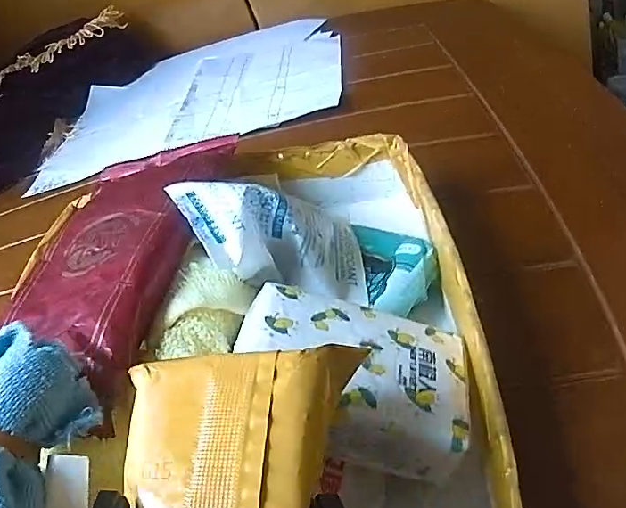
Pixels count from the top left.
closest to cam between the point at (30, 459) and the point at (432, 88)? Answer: The point at (30, 459)
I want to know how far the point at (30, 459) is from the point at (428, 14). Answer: ~596 millimetres
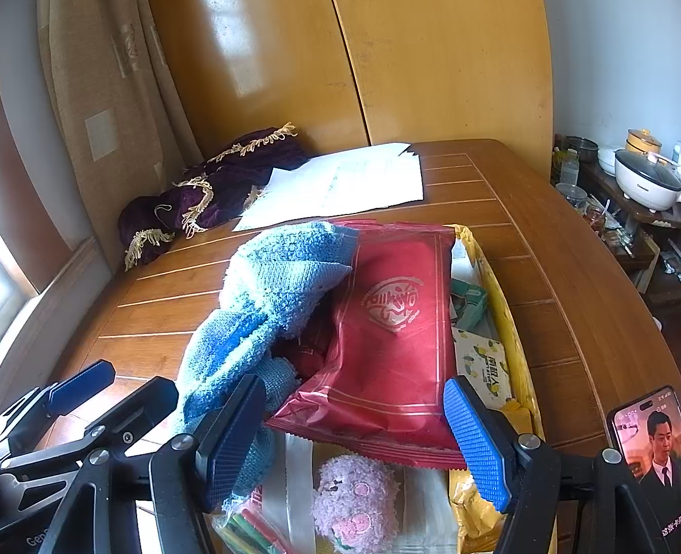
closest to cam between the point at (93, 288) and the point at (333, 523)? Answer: The point at (333, 523)
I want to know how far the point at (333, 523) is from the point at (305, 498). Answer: ~20 millimetres
